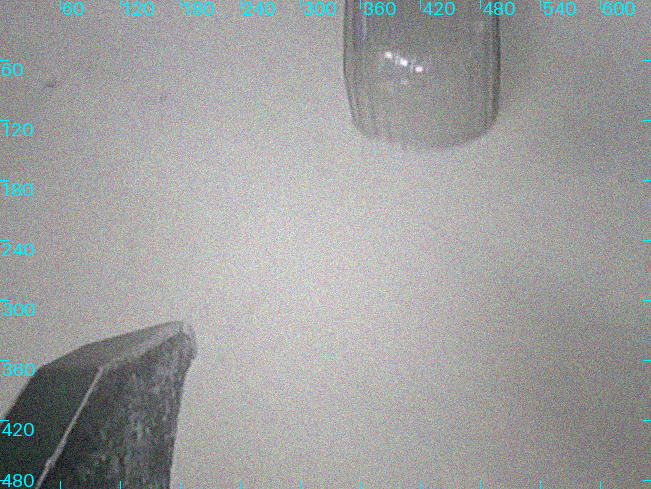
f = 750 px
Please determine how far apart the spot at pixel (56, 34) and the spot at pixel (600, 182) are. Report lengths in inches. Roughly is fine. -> ~7 in
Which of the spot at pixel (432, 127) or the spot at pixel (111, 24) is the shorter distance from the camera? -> the spot at pixel (432, 127)
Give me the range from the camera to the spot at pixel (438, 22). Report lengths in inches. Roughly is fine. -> Its depth is about 8 in.
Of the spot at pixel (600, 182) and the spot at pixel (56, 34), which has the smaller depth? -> The closer one is the spot at pixel (600, 182).
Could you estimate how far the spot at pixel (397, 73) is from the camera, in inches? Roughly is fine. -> It's roughly 8 in from the lens.
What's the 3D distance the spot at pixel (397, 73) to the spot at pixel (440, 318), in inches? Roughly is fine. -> About 3 in, straight-line.
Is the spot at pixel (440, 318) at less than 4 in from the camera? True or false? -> False
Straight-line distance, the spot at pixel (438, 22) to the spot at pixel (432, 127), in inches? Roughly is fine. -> approx 1 in
